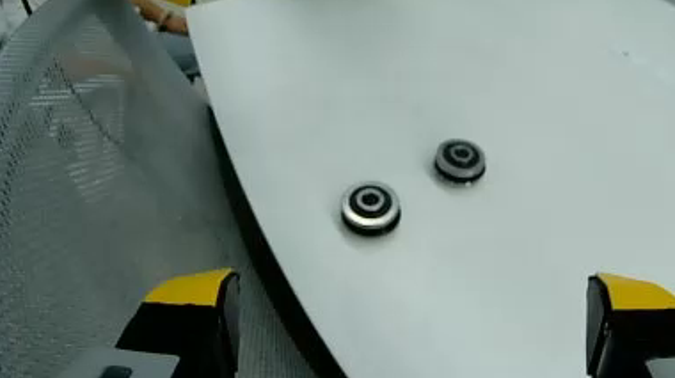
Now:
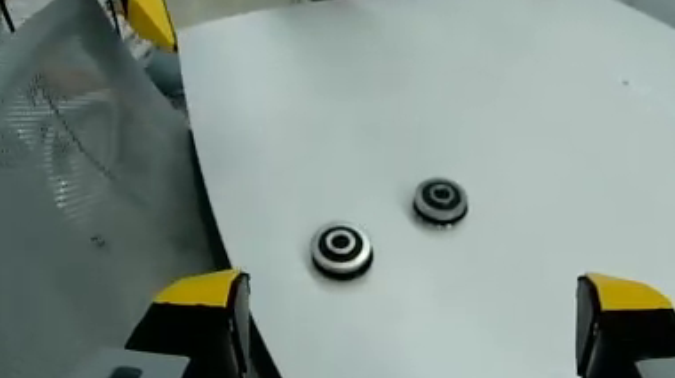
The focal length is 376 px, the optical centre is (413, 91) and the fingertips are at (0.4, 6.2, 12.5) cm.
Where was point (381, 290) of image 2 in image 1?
[408, 248]
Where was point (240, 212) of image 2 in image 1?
[265, 176]
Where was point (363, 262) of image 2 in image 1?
[392, 219]
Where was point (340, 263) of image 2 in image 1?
[369, 220]
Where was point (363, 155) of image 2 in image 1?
[381, 119]
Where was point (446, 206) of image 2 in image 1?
[466, 165]
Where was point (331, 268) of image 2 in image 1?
[361, 226]
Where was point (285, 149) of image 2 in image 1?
[304, 116]
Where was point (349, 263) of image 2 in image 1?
[378, 220]
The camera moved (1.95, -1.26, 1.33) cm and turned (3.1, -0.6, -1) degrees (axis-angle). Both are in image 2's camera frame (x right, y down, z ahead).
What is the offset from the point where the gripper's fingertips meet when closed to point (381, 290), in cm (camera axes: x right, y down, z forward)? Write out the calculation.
Same point in image 1: (408, 248)
Lens distortion: too large to triangulate
Depth by eye ~ 22.8 cm
Right of the camera ~ -2.2 cm
Down from the camera ~ 13.5 cm
From the fingertips = (right, down, depth) - fingertips = (-2.2, 13.5, 22.8) - (0.4, 6.2, 12.5) = (-2.6, 7.3, 10.3) cm
Between the fingers? no
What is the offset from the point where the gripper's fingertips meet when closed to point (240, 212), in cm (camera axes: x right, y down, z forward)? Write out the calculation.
Same point in image 1: (265, 176)
Lens distortion: too large to triangulate
Depth by eye ~ 26.4 cm
Right of the camera ~ -13.6 cm
Down from the camera ~ 9.6 cm
From the fingertips = (right, down, depth) - fingertips = (-13.6, 9.6, 26.4) - (0.4, 6.2, 12.5) = (-14.0, 3.4, 13.9) cm
Between the fingers? no
